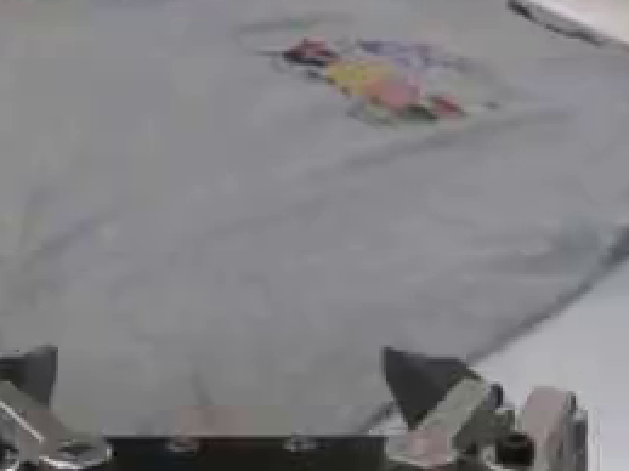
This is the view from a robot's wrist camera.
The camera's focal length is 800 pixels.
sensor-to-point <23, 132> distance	15.7 inches
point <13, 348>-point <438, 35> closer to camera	Point <13, 348>
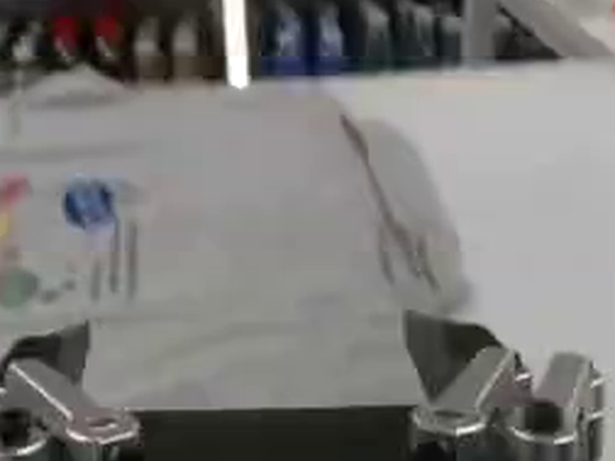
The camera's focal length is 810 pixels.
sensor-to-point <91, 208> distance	17.9 inches
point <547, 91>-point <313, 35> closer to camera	Point <547, 91>
